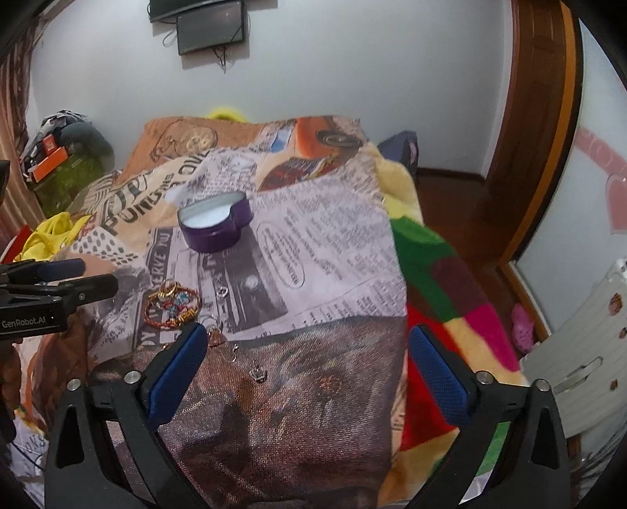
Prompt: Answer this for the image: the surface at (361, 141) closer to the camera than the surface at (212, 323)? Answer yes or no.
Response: no

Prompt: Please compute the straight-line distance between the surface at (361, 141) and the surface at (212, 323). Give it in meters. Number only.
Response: 0.657

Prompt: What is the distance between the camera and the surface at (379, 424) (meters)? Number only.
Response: 0.126

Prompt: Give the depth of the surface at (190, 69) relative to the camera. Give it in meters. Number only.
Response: 0.984

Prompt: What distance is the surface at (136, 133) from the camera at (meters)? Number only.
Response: 1.188

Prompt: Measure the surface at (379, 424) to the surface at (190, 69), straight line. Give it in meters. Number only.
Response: 1.676

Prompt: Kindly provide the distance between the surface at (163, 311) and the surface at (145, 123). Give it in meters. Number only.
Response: 1.646

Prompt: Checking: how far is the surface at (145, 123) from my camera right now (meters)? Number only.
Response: 1.156

